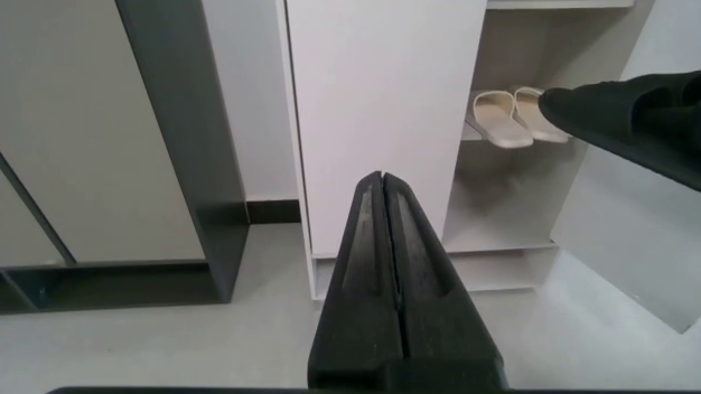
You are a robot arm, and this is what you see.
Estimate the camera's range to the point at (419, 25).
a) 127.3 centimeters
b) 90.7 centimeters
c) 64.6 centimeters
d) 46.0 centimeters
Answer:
d) 46.0 centimeters
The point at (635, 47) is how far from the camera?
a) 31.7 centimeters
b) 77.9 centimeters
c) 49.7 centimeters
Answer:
c) 49.7 centimeters
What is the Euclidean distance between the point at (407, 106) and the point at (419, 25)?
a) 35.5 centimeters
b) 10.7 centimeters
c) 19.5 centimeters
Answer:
b) 10.7 centimeters
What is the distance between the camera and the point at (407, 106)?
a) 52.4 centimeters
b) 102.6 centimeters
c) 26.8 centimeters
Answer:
a) 52.4 centimeters
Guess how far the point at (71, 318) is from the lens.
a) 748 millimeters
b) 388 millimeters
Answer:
a) 748 millimeters
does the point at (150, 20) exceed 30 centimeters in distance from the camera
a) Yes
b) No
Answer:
a) Yes
